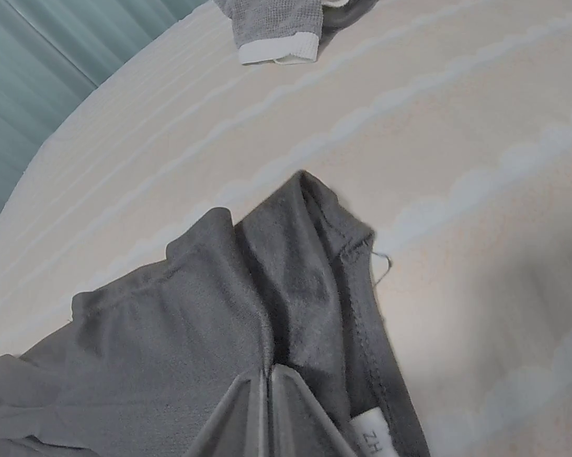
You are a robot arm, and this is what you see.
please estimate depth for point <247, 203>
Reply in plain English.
The distance from the camera to point <247, 203> is 6.2 inches.

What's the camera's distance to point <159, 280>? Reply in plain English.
The camera is separated from point <159, 280> by 5.6 inches.

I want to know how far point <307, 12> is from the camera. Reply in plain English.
By my estimate, point <307, 12> is 7.9 inches from the camera.

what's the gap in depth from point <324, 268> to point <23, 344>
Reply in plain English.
The camera's distance to point <23, 344> is greater than its distance to point <324, 268> by 3.9 inches.

